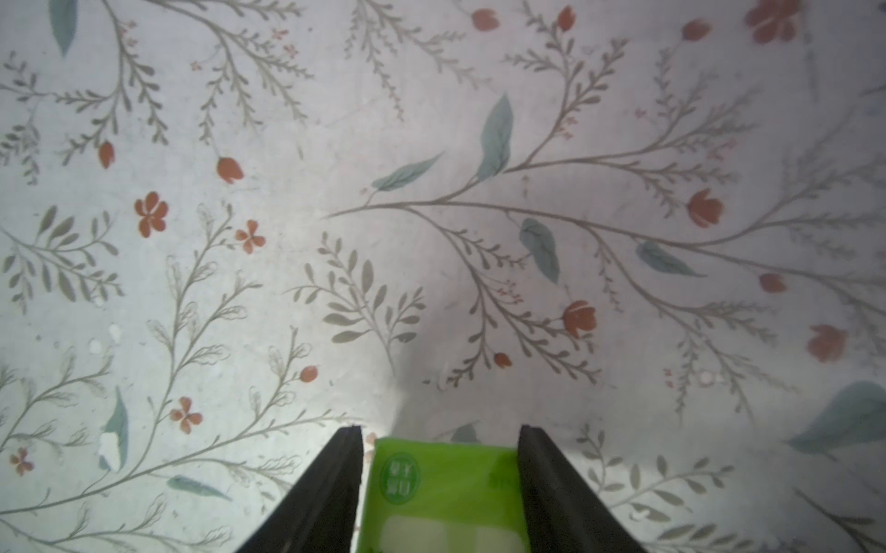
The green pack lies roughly 1.3 centimeters from the fingertips.
